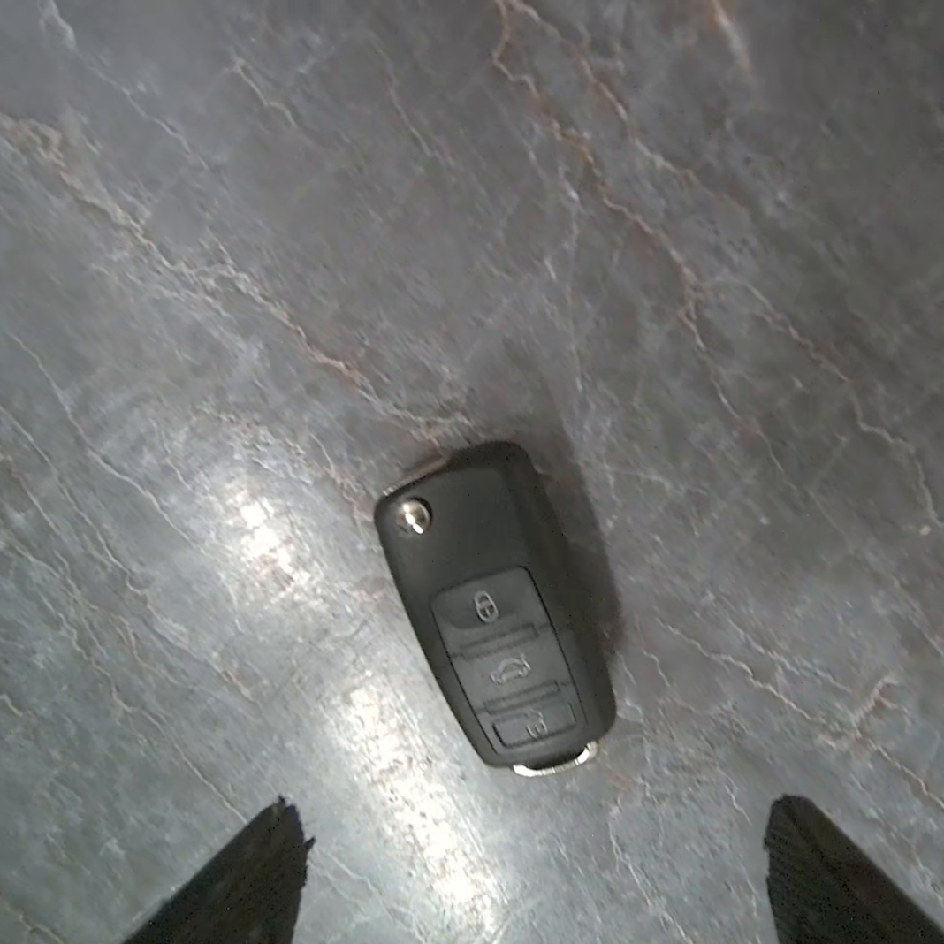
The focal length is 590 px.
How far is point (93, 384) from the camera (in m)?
0.119
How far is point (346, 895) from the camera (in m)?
0.149
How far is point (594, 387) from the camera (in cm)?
12.2
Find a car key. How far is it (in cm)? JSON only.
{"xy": [469, 528], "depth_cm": 11.1}
